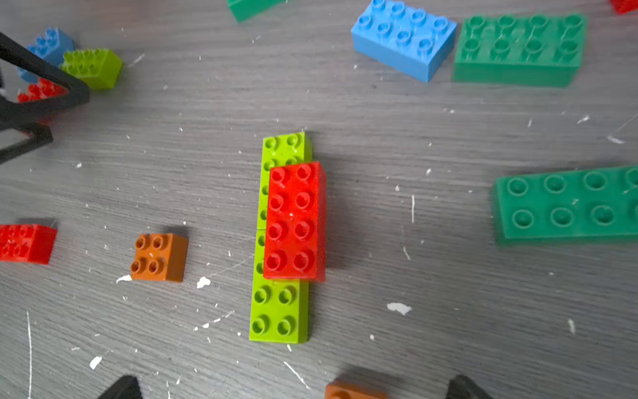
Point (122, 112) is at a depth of 32.3 centimeters.
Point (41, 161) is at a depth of 34.1 centimeters.
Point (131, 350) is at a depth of 23.7 centimeters.
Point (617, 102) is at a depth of 19.2 centimeters.
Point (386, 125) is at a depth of 23.0 centimeters.
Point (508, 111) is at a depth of 20.8 centimeters.
